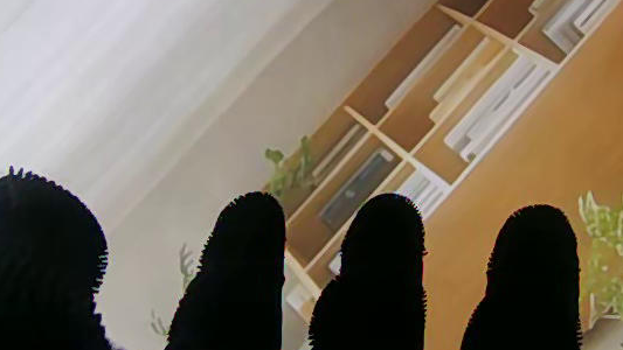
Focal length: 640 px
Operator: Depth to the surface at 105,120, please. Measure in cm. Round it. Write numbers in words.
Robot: fifty-three centimetres
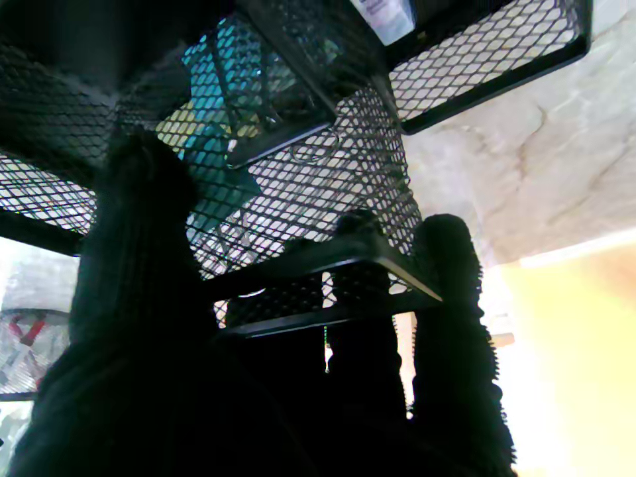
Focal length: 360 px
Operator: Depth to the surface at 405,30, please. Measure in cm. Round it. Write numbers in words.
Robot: thirteen centimetres
